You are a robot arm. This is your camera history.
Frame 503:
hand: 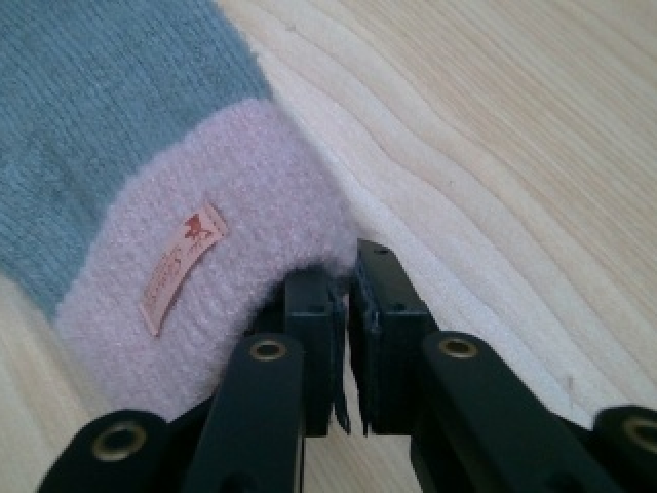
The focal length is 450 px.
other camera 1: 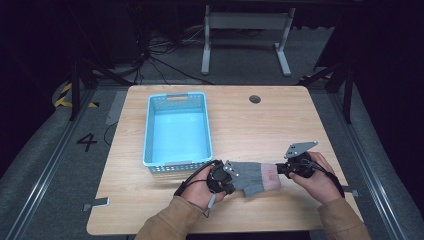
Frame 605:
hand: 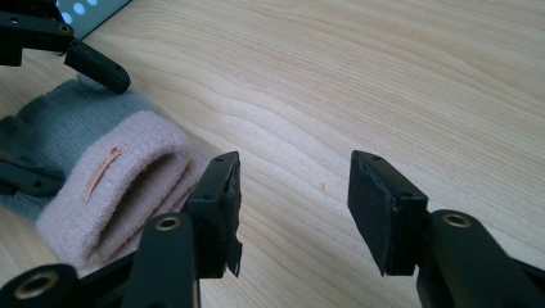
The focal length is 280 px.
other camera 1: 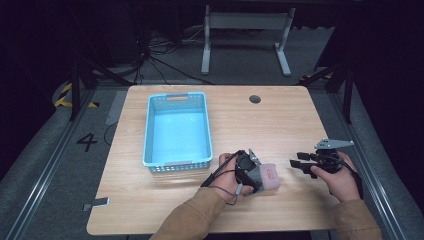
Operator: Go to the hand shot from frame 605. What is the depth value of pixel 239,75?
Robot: That's 214 millimetres.
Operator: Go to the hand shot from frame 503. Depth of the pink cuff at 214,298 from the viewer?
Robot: I'd estimate 91 millimetres.
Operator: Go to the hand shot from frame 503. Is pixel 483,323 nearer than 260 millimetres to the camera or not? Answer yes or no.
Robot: yes
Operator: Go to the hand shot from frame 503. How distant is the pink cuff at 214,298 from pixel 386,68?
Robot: 130 millimetres or so.
